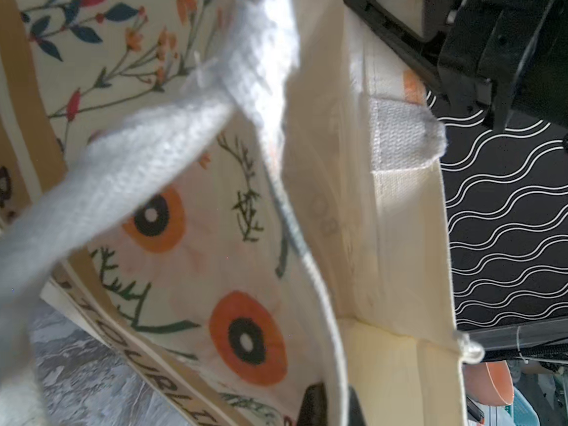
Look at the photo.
<question>What's the 3D distance the spot at pixel (x=479, y=136) to the spot at pixel (x=481, y=421)? (in centimeters)</question>
<answer>About 55.3 centimeters.</answer>
<question>what depth is the spot at pixel (x=391, y=179) at
(in centimeters)</question>
<answer>About 16.9 centimeters.</answer>
<question>Could you estimate how far the spot at pixel (x=481, y=421) is from the camera? (in centimeters)</question>
<answer>About 58.7 centimeters.</answer>
<question>So is the spot at pixel (x=425, y=79) further from the camera than 20 centimeters, would you say?</question>
<answer>No.</answer>
<question>distance from camera to the spot at pixel (x=503, y=296)? (in centimeters)</question>
<answer>About 45.9 centimeters.</answer>
<question>which one is more distant the spot at pixel (x=479, y=136) or the spot at pixel (x=501, y=340)</question>
<answer>The spot at pixel (x=501, y=340).</answer>
<question>Depth to the spot at pixel (x=511, y=252), please. (in centimeters)</question>
<answer>About 40.4 centimeters.</answer>
<question>Q: distance between the spot at pixel (x=501, y=340) and the spot at pixel (x=511, y=252)? (in centimeters)</question>
<answer>About 17.7 centimeters.</answer>
